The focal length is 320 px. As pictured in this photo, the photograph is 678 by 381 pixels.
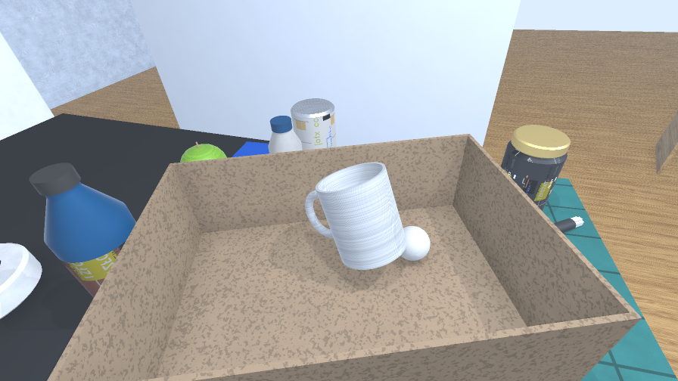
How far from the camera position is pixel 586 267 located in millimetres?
245

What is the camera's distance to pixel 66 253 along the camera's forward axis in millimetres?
277

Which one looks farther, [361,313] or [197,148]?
[197,148]

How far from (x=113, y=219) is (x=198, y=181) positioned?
0.407 ft

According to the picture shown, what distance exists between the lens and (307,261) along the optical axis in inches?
16.15

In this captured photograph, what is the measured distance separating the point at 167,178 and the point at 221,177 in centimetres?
6.1

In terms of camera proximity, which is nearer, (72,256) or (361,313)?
(72,256)

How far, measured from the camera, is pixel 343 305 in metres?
0.36

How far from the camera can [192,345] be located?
1.083 feet

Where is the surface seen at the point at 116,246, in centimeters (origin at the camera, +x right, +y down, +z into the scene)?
(-20.6, 5.2, 29.6)

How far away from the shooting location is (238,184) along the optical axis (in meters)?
0.42

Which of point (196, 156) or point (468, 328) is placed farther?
point (196, 156)

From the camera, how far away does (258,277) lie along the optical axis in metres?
0.39

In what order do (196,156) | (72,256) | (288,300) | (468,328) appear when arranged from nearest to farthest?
(72,256) < (468,328) < (288,300) < (196,156)

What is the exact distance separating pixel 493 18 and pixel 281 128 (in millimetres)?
589

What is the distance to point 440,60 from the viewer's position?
80.4 cm

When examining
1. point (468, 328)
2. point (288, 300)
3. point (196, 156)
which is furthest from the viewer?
point (196, 156)

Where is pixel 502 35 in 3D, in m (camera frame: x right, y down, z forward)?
(0.374, -0.354, 0.730)

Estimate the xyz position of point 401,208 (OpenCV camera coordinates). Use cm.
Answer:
(9.3, 2.6, 47.5)

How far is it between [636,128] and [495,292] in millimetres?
2281

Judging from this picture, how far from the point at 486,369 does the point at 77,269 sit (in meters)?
0.35

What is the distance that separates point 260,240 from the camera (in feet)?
1.46

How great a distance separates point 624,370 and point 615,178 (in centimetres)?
167.1
